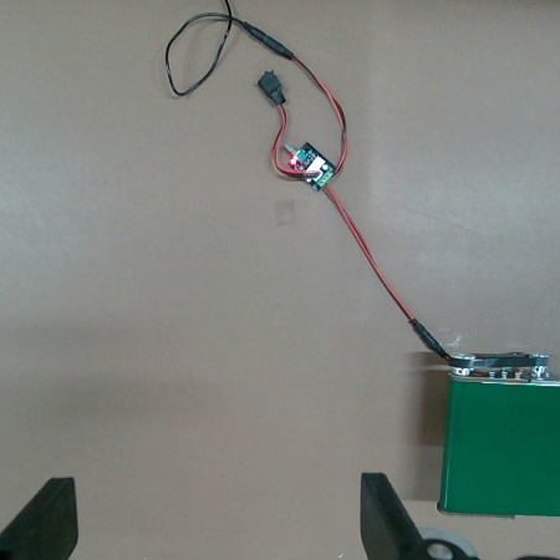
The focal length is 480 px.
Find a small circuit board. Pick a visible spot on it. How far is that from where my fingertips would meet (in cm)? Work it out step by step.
Where the fingertips would meet: at (221, 486), depth ≈ 16.4 cm
Small circuit board: at (306, 161), depth ≈ 55.9 cm
Ahead = object depth - fingertip depth = 55.9 - 16.4 = 39.5 cm
Right of the fingertips ≈ 7.4 cm
Down from the fingertips ≈ -22.8 cm
Distance = √(ahead² + right² + down²) = √(39.5² + 7.4² + (-22.8)²) = 46.2 cm
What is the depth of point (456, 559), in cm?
10.1
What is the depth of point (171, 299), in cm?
58.5
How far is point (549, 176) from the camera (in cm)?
56.5
